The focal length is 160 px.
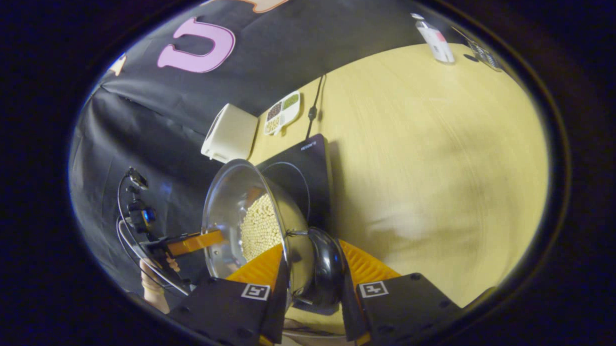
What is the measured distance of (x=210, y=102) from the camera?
457 mm

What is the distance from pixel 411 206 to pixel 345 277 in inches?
4.92

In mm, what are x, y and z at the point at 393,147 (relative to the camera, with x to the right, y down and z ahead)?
(116, -40, 195)

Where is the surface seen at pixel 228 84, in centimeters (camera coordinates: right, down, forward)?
(-25.9, -33.0, 40.2)

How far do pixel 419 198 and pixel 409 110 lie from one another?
150 millimetres

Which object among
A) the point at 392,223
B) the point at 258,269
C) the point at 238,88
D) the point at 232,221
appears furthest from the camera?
the point at 238,88

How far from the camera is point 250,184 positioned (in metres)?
0.248

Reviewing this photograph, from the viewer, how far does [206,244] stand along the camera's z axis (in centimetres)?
24.2

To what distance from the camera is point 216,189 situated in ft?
0.896

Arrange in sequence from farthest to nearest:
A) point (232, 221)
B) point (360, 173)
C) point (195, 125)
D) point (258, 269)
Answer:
point (195, 125) > point (232, 221) > point (360, 173) > point (258, 269)

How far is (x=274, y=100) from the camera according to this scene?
0.499 meters

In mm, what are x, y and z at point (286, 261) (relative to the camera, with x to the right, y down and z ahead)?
(-16, 74, 101)

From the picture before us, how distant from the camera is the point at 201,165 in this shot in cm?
67.1

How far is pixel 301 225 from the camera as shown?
0.136 m

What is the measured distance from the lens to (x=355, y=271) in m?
0.081

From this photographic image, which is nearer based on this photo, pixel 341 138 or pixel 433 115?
pixel 433 115

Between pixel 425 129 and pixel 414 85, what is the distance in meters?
0.116

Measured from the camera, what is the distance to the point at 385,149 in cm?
20.2

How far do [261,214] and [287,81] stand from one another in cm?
44.1

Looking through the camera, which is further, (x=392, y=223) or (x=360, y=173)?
(x=360, y=173)

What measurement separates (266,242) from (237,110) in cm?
48.9

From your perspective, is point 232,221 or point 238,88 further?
point 238,88

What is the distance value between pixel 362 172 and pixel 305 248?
143 mm
